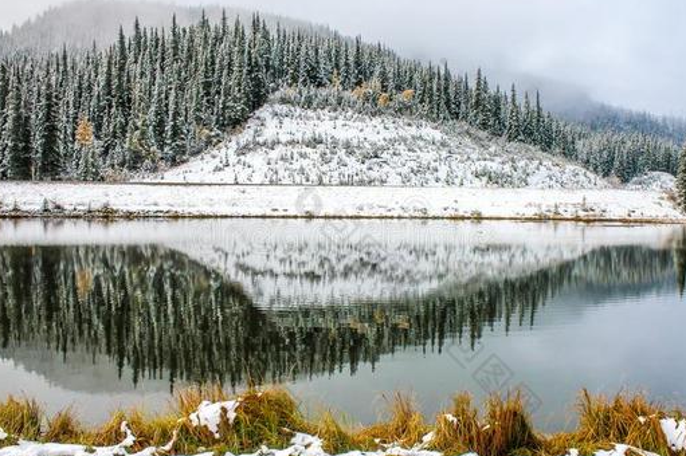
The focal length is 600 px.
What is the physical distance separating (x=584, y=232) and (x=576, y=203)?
1762 cm

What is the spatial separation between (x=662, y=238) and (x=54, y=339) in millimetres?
43181

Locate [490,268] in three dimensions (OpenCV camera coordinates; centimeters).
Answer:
(641, 178, 2602)

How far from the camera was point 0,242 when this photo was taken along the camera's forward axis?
31.8 meters

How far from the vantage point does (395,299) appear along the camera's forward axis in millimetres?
19148

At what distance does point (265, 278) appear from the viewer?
73.9 ft

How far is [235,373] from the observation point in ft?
37.1

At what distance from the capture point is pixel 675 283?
2466 cm

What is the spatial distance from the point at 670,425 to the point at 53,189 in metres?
57.4

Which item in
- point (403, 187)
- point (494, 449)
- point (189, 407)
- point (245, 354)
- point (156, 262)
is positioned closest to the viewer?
point (494, 449)

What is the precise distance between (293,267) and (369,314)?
28.9 feet

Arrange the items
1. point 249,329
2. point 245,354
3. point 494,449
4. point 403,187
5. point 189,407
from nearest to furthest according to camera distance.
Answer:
point 494,449 < point 189,407 < point 245,354 < point 249,329 < point 403,187

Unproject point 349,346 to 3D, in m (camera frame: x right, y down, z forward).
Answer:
(0.15, 2.65, 13.38)

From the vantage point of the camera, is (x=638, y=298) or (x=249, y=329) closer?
(x=249, y=329)

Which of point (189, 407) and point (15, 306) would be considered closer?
point (189, 407)

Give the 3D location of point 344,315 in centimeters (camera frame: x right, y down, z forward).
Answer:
(4, 243, 1662)

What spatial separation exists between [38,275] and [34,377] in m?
11.9

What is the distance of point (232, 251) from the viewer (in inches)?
1178

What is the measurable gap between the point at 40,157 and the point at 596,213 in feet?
211

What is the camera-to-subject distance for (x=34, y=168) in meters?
73.9

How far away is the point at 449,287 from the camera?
21.4m

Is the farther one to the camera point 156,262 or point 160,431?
point 156,262

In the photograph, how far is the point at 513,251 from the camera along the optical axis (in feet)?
107
